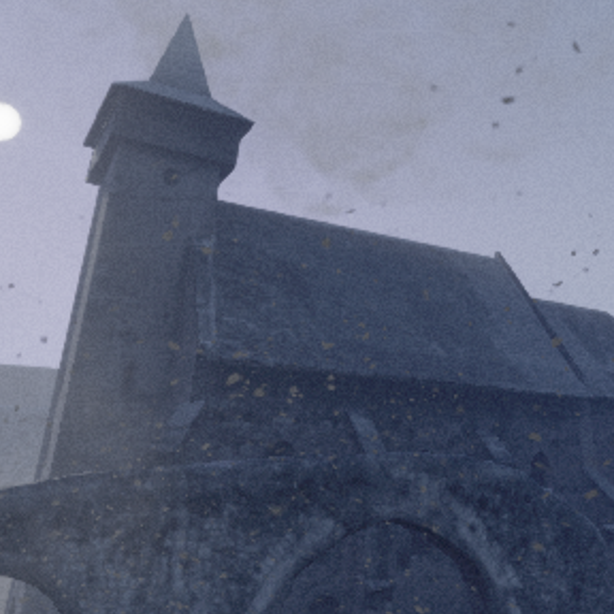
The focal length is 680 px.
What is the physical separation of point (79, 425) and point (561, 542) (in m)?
12.0

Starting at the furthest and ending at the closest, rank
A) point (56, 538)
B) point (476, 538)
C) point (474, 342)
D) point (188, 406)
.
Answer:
point (474, 342), point (188, 406), point (476, 538), point (56, 538)

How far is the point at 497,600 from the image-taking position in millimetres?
14945

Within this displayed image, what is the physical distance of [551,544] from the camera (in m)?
15.6

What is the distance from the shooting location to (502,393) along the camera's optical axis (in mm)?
21697

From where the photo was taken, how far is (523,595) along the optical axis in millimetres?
15134

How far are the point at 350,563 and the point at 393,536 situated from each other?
5.45ft

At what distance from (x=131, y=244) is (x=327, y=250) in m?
6.53

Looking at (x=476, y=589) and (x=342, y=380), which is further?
(x=342, y=380)

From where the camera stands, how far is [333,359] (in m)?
19.6

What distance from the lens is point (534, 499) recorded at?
1570 cm

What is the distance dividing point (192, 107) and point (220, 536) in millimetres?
13385

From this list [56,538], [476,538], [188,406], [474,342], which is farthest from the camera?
[474,342]

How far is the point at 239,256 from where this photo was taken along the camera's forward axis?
2185cm

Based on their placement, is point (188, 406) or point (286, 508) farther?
point (188, 406)

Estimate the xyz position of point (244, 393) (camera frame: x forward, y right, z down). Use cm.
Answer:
(1847, -140, 203)

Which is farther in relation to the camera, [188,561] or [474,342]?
[474,342]

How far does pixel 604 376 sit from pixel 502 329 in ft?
14.9

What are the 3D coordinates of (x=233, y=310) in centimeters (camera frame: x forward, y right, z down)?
(1980, -185, -3)

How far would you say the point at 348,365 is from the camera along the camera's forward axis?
1940 cm

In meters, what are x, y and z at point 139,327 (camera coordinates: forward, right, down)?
(20.30, -4.37, 0.38)

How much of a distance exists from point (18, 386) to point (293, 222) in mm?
37004

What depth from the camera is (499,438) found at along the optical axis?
69.8 feet
